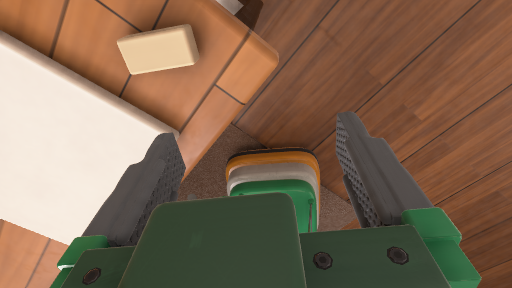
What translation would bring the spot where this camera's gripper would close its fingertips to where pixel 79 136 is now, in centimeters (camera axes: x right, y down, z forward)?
(-24.5, -0.9, 20.5)

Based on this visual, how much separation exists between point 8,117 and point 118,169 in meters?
0.153

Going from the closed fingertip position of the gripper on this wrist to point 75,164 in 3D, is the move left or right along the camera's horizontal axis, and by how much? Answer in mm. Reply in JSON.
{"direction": "left", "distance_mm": 271}

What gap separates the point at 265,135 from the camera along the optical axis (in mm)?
1281

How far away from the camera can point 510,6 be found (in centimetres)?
92.4

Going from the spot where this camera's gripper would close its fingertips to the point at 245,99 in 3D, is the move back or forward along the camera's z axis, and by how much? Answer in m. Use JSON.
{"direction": "forward", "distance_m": 0.183}

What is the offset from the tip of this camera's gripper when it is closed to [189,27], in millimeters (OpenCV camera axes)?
(-73, -127, 129)

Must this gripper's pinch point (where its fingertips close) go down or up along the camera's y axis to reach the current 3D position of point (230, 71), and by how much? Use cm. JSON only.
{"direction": "up", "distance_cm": 8.8}

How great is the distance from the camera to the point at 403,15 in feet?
3.151

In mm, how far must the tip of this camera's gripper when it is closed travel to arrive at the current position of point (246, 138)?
1123

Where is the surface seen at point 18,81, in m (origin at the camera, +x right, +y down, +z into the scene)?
(-0.294, -0.077, 0.323)

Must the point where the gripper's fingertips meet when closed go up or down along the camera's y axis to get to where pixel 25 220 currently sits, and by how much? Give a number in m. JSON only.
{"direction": "down", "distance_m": 0.140}

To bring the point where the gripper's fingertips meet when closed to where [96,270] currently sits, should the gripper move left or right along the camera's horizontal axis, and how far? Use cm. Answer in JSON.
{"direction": "left", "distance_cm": 4.3}

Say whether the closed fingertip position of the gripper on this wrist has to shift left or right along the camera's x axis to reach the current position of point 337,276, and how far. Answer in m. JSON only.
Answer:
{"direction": "right", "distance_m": 0.019}

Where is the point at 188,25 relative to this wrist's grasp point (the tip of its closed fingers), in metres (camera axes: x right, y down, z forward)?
(-0.074, -0.130, 0.129)

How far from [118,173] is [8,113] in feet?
0.514

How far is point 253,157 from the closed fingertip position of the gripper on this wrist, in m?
1.055

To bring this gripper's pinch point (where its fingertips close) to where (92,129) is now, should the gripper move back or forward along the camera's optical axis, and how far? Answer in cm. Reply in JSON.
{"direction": "forward", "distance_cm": 19.7}

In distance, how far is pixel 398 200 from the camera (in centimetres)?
8.8

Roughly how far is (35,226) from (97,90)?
337mm
